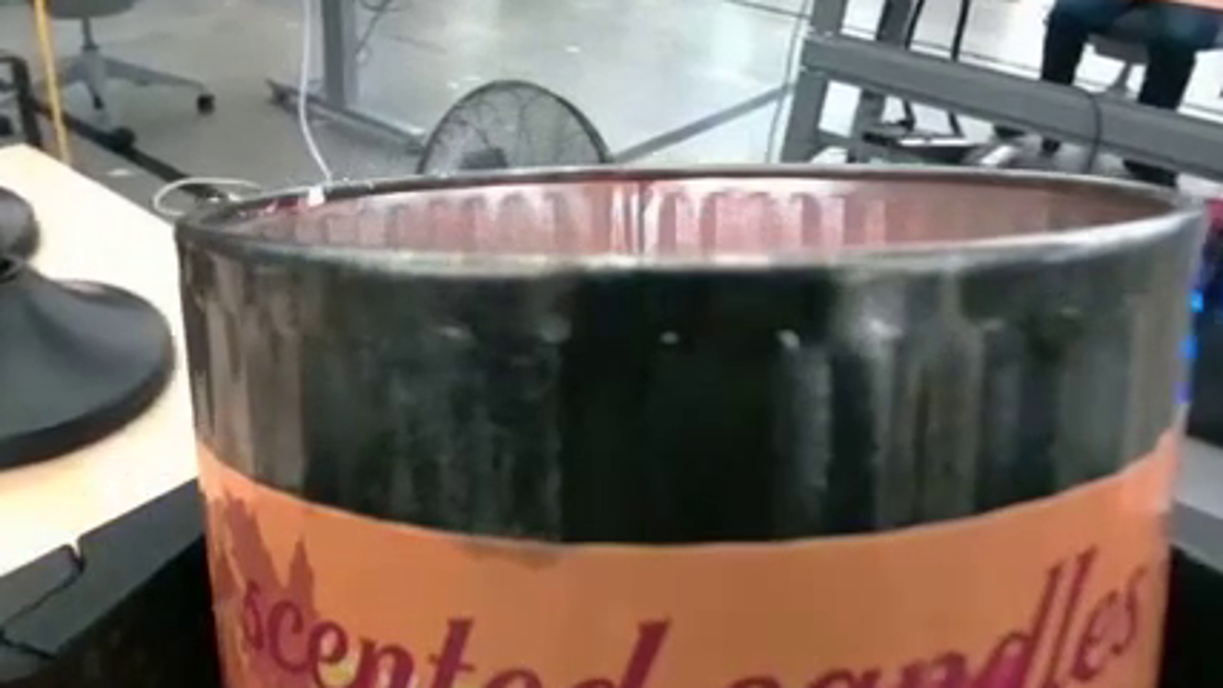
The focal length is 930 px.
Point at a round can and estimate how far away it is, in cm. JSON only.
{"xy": [688, 445], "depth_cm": 5.1}
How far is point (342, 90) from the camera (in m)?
3.029
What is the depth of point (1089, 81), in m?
3.061
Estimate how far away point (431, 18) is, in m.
4.118
